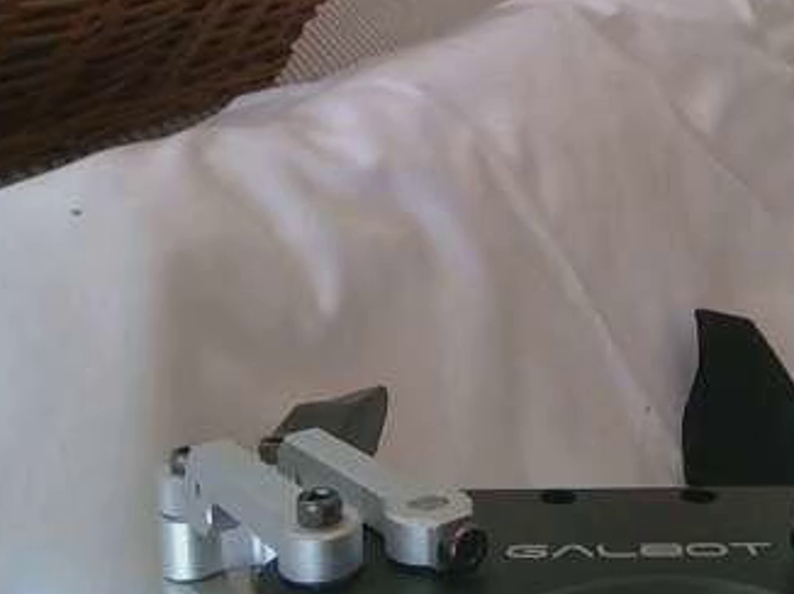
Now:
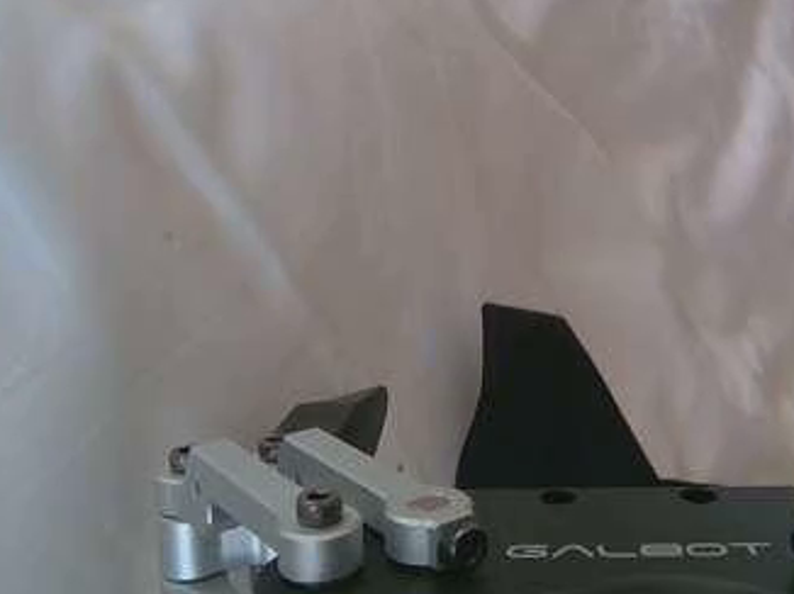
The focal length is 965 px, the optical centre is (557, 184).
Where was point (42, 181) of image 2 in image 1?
[457, 214]
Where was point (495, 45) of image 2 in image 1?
[688, 136]
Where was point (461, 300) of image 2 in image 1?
[679, 309]
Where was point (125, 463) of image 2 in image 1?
[510, 370]
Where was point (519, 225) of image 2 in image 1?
[714, 264]
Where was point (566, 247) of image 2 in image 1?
[747, 284]
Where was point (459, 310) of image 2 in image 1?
[678, 315]
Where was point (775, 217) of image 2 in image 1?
out of view
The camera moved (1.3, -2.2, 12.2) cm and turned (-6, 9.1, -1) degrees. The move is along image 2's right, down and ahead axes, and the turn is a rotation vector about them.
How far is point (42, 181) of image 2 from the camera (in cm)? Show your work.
Match in image 1: (457, 214)
Lens distortion: small
With the camera's turn undone = (457, 214) rotated by (6, -9.1, 1) degrees = (298, 109)
Parallax in x = 298 − 42 = 256 px
Pixels from centre = 298 − 557 = -259 px
Depth = (focal length × move right − pixels from centre × move ahead) ÷ parallax = (965 × 1.3 − (-259) × 12.2) ÷ 256 = (1254.5 − (-3159.8)) ÷ 256 = 4414.3 ÷ 256 = 17.2 cm
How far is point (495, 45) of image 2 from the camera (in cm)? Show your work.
Match in image 1: (688, 136)
Lens distortion: small
With the camera's turn undone = (688, 136) rotated by (6, -9.1, 1) degrees = (536, 35)
Parallax in x = 536 − 495 = 41 px
Pixels from centre = 536 − 557 = -21 px
Depth = (focal length × move right − pixels from centre × move ahead) ÷ parallax = (965 × 1.3 − (-21) × 12.2) ÷ 41 = (1254.5 − (-256.2)) ÷ 41 = 1510.7 ÷ 41 = 36.8 cm
